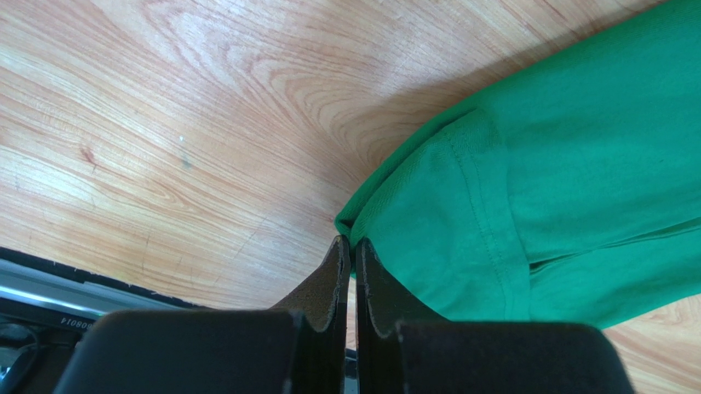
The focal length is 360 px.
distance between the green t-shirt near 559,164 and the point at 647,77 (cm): 5
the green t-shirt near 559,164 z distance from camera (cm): 18
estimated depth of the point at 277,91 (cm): 15
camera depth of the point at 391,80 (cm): 16
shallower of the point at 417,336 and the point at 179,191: point at 417,336
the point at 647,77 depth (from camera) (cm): 16
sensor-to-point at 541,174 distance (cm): 19
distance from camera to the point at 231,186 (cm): 18
